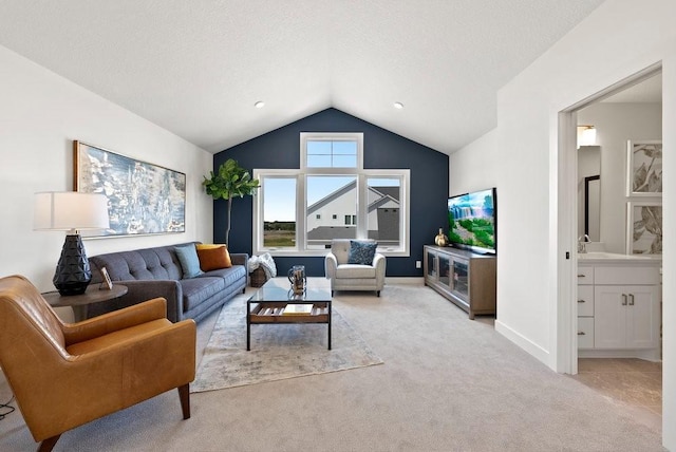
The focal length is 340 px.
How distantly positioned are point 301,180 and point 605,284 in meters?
4.60

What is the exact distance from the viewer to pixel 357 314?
4051 mm

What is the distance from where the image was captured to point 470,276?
3.98 metres

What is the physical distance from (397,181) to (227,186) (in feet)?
9.77

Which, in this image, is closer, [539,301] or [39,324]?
[39,324]

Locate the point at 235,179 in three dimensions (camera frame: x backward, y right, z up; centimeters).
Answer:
(-552, -167, 76)

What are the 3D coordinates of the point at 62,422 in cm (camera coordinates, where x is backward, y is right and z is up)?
(-153, -124, -89)

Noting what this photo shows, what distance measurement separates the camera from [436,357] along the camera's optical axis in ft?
9.14

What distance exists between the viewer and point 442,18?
9.30 ft

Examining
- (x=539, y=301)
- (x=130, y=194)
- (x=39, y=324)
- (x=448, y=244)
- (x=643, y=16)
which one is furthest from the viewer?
(x=448, y=244)

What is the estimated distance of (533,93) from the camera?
2.90 metres

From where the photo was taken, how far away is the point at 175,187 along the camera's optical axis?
4738mm

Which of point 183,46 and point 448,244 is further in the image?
point 448,244

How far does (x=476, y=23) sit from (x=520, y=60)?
54 centimetres

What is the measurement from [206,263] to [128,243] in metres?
1.11

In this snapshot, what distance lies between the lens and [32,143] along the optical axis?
100 inches

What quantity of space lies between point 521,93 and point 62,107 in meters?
3.98

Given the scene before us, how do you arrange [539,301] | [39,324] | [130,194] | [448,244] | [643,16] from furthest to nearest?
[448,244], [130,194], [539,301], [643,16], [39,324]

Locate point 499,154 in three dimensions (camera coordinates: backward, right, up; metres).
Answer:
(-3.48, 1.65, 0.73)

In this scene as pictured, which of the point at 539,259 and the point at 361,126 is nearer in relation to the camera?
the point at 539,259

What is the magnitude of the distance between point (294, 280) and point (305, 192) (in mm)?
2920

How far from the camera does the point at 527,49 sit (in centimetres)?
279

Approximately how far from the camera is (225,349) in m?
2.92
